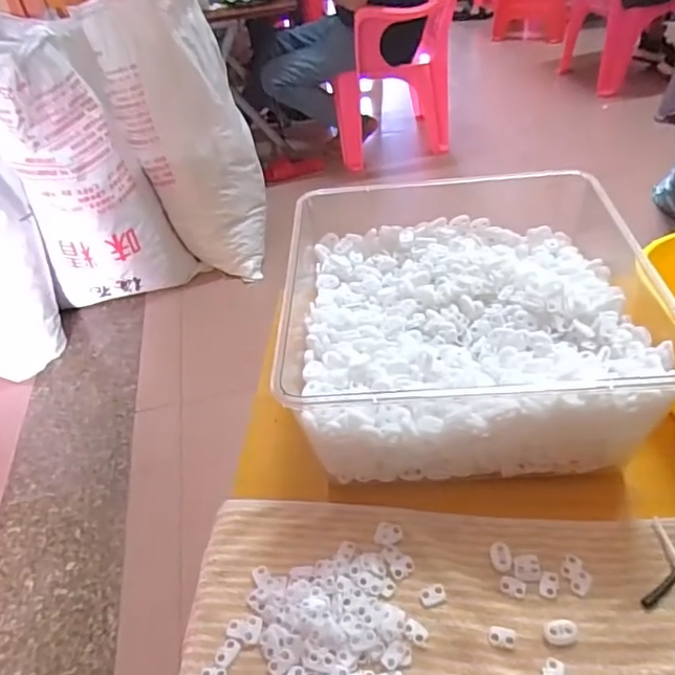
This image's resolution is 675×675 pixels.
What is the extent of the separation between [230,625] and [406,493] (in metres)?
0.191

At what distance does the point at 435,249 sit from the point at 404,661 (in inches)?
14.60

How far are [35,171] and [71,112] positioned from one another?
156mm

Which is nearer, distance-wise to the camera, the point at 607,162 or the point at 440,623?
the point at 440,623

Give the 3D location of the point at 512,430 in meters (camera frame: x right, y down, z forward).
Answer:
(0.130, 0.069, 0.429)

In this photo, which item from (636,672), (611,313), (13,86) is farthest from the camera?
(13,86)

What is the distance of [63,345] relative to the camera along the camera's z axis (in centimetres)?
149.3

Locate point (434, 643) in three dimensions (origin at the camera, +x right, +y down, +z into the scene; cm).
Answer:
(6.8, 21.2, 40.5)

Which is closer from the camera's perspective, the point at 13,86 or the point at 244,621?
the point at 244,621

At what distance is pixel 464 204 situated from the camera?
164.7cm

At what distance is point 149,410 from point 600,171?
4.823 ft

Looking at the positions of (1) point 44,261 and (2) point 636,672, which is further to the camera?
(1) point 44,261

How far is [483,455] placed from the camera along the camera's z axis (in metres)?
0.458

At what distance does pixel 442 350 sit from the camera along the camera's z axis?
0.511 m

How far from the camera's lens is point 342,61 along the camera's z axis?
1.861m

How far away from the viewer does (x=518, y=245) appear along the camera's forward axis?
619 millimetres

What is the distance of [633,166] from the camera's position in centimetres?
177.3

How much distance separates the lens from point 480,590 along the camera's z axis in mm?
428

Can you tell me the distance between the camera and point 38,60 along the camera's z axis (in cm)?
123.1

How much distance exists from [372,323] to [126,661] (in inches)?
28.44

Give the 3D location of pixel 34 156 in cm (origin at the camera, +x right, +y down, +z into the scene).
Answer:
(-67.6, -40.4, 132.0)

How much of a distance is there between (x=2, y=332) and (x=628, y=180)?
1.807 metres

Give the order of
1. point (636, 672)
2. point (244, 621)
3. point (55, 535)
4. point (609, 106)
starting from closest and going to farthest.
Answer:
point (636, 672)
point (244, 621)
point (55, 535)
point (609, 106)
